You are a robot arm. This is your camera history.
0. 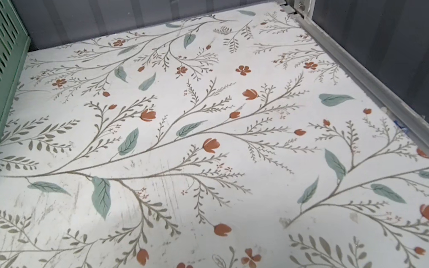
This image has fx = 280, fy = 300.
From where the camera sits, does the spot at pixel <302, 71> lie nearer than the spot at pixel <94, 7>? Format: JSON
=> {"estimate": true}
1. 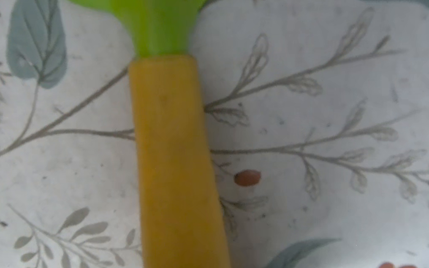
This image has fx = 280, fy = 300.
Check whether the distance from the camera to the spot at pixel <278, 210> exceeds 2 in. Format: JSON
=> {"estimate": true}
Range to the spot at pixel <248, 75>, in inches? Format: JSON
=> {"estimate_in": 3.3}
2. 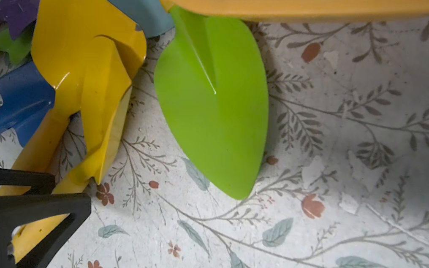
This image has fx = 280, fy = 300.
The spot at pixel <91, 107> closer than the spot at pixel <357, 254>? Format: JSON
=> {"estimate": false}
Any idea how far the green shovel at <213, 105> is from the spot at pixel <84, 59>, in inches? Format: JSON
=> {"estimate_in": 3.9}
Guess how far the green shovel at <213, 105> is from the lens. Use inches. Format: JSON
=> {"estimate_in": 7.1}
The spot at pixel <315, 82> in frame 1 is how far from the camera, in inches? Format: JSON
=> {"estimate_in": 3.3}
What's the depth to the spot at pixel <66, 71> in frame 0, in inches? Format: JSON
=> {"estimate_in": 13.8}
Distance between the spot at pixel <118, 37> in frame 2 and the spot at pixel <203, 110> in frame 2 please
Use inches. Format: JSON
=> {"estimate_in": 2.8}
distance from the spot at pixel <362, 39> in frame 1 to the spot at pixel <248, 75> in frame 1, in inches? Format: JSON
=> {"estimate_in": 1.3}
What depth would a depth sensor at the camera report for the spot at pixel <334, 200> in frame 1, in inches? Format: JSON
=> {"estimate_in": 3.8}
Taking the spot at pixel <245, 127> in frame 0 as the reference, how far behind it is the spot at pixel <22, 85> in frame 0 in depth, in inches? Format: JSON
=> {"estimate_in": 2.5}
